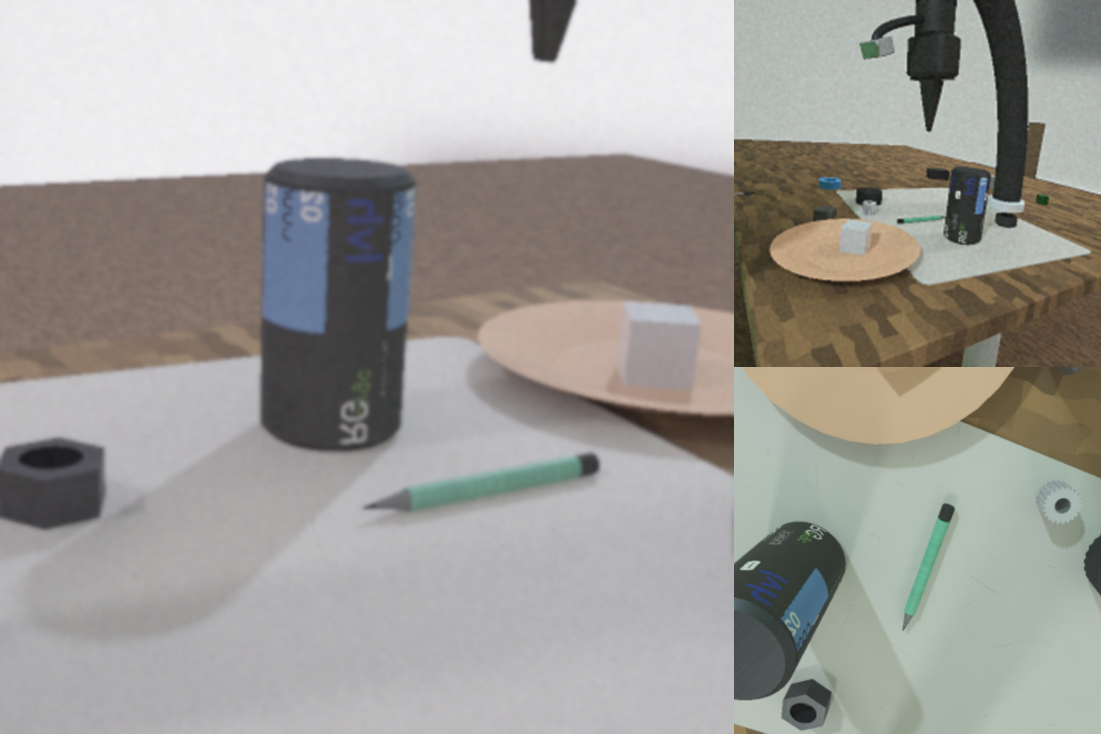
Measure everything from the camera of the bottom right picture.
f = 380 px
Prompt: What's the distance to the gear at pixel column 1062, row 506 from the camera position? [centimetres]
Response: 27.1 centimetres.

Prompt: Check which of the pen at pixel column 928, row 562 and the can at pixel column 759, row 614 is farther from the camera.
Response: The pen.

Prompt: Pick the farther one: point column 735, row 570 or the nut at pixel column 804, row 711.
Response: The nut at pixel column 804, row 711.

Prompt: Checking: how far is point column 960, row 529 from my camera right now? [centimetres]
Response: 29.3 centimetres.

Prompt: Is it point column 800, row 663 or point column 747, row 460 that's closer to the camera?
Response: Point column 747, row 460.

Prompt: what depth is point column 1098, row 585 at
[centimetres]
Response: 27.3 centimetres.

